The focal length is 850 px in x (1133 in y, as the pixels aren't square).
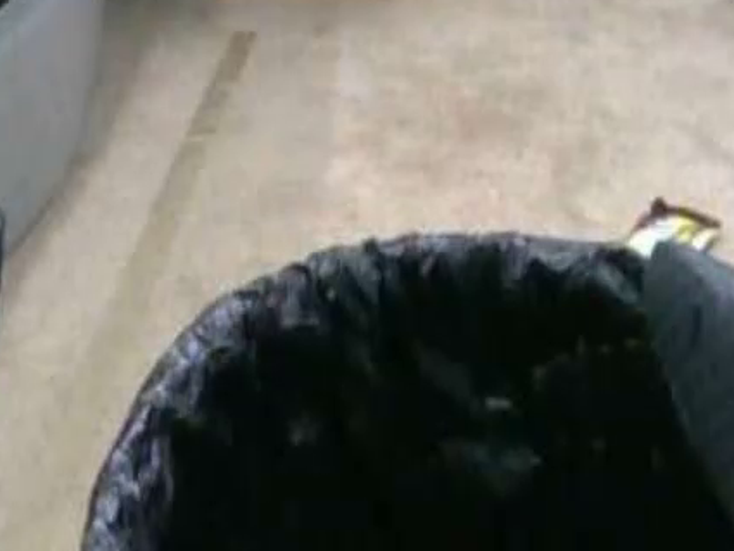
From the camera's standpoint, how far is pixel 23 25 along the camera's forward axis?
88.1 cm

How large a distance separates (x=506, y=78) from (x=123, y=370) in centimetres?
72.6

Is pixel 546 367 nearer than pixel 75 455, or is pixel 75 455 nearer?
pixel 546 367

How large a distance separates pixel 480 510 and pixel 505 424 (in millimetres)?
32

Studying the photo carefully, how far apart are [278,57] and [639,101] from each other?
1.749ft

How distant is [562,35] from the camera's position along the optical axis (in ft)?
4.555

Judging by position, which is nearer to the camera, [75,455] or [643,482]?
[643,482]

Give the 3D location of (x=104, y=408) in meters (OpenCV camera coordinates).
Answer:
(-0.230, 0.087, 0.715)

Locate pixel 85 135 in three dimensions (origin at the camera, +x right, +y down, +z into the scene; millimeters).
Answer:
(-386, -145, 1116)

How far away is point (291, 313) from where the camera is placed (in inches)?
12.72

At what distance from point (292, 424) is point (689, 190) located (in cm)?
79.4

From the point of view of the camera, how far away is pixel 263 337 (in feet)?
1.032

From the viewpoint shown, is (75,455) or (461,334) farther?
(75,455)

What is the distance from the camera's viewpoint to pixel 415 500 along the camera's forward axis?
1.203 feet

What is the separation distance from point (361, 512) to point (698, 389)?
24.9 cm

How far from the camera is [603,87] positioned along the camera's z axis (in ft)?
4.047

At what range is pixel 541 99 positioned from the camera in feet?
3.950

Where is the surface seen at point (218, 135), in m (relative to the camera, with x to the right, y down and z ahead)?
(-0.201, -0.142, 1.118)

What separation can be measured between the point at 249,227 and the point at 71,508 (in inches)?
14.64

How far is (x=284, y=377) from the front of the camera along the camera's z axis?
323mm

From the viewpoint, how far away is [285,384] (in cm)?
32.5
